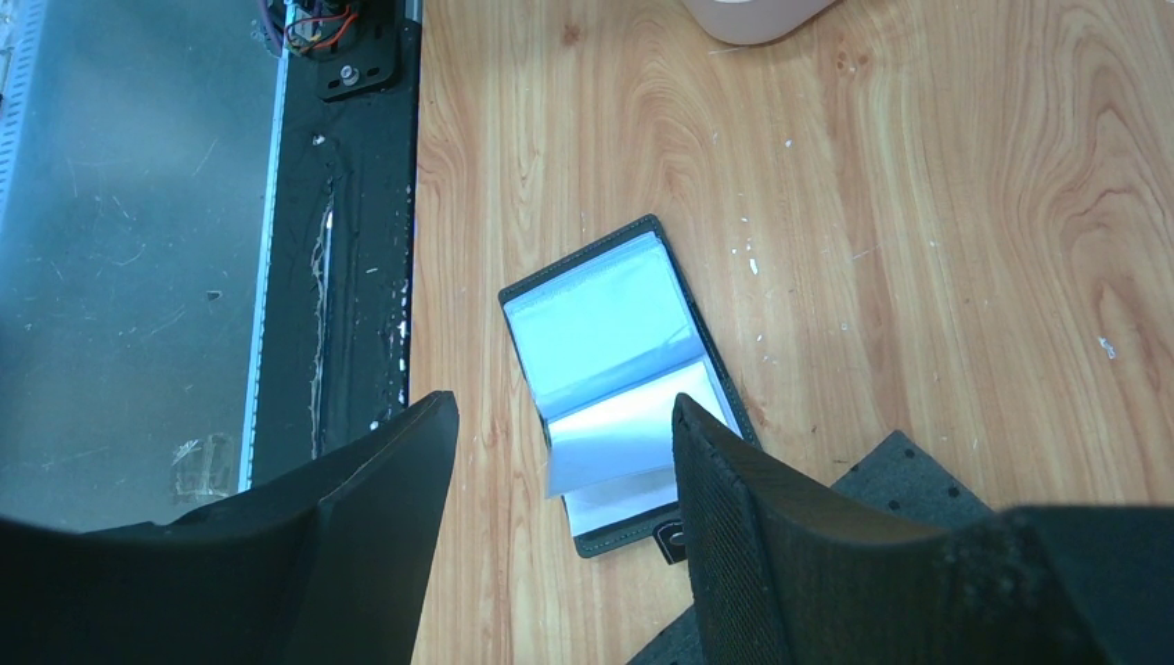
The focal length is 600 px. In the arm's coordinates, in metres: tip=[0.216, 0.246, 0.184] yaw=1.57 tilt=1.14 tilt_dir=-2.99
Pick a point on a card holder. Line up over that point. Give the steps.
Card holder: at (658, 522)
Where the gripper would land: (673, 446)
Gap right in the image: about -0.007 m
Gap up in the image: about -0.037 m
Image right, in the arm's axes = (cos(yaw), sin(yaw)) = (cos(1.57), sin(1.57)) = (0.001, 1.000)
Image up, in the arm's axes = (-sin(yaw), cos(yaw)) = (-1.000, 0.001)
Move = gap right * image right + gap up * image up = -0.007 * (0.001, 1.000) + (-0.037) * (-1.000, 0.001) = (0.037, -0.007) m
Target = tip + move = (0.216, 0.246) + (0.037, -0.007) = (0.253, 0.239) m
Distance to move = sqrt(0.037^2 + (-0.007)^2) = 0.038 m
Lined up already (within 0.02 m)? 0.038 >= 0.02, so no
